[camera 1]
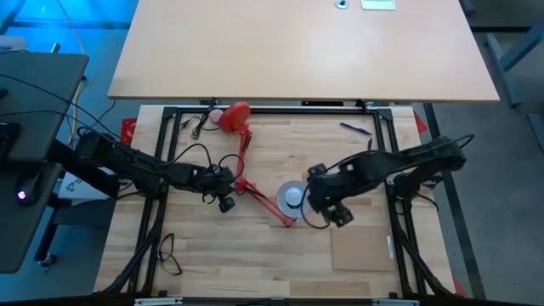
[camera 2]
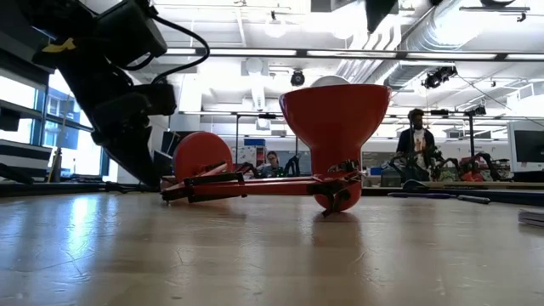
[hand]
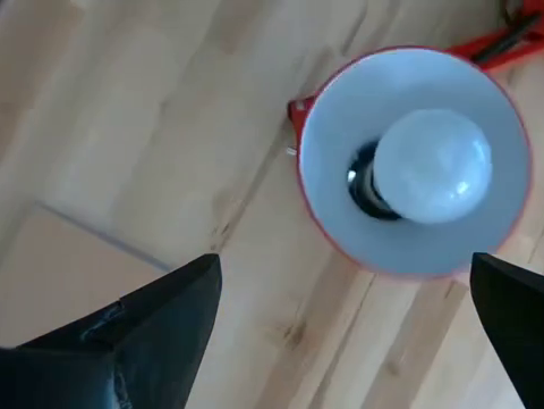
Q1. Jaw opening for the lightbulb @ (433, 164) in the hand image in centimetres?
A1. 6.2 centimetres.

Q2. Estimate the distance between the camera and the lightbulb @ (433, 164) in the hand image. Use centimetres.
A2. 18.0 centimetres.

